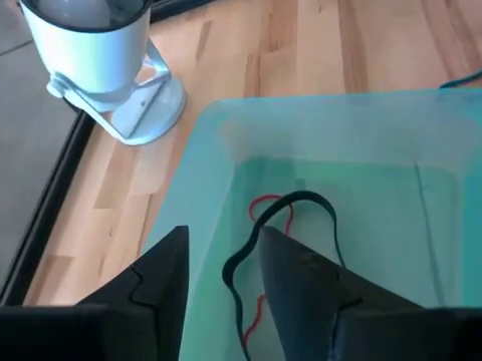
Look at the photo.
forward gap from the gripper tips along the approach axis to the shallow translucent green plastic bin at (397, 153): 130 mm
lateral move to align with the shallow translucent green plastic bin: Right: 134 mm
